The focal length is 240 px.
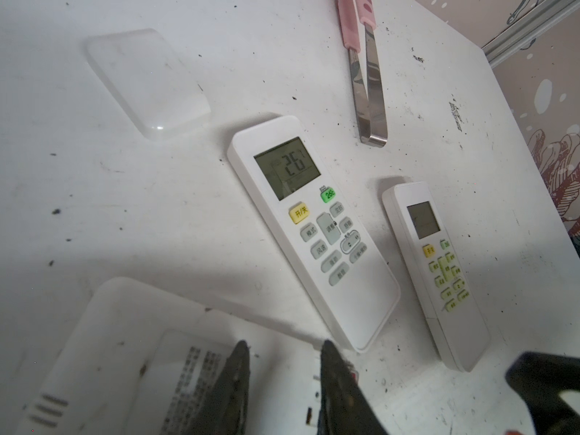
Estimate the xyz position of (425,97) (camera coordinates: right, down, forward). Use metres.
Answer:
(0.174, -0.145, 0.317)

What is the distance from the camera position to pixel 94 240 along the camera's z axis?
0.097m

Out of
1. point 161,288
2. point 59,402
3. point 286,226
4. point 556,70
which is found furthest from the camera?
point 556,70

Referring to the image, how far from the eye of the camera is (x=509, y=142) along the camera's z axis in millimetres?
453

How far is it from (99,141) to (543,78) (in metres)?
0.804

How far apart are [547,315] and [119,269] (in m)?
0.446

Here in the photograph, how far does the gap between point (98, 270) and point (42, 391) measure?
0.038 meters

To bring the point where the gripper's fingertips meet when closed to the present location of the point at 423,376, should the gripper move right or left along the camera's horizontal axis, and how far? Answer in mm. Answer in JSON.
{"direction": "right", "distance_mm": 95}

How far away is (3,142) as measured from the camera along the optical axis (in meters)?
0.091

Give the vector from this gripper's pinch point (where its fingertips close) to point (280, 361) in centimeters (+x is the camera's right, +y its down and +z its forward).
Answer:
(-0.1, 0.9, 1.2)

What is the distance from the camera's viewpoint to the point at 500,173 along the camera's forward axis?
376mm

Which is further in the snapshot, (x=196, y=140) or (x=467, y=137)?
(x=467, y=137)

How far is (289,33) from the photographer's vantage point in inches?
8.12

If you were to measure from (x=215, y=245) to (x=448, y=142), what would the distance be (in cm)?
32.0

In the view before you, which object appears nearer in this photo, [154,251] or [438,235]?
[154,251]

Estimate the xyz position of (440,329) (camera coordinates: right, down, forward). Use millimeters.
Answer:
(106, 74, 177)

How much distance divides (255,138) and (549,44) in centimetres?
75.4

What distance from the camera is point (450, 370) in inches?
7.44

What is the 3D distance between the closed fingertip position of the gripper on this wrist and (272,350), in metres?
0.013

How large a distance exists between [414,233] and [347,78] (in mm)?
147

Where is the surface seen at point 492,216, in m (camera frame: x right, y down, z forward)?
(0.253, -0.001, 0.313)

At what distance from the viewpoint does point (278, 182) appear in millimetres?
136

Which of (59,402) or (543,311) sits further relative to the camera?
(543,311)

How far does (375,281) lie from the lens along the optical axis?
15.2 cm

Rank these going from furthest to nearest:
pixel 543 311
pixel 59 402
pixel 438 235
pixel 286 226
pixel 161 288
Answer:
pixel 543 311, pixel 438 235, pixel 286 226, pixel 161 288, pixel 59 402

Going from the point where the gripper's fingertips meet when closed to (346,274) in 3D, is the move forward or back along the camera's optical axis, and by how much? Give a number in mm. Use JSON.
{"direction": "forward", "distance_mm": 47}

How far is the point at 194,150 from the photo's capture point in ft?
0.430
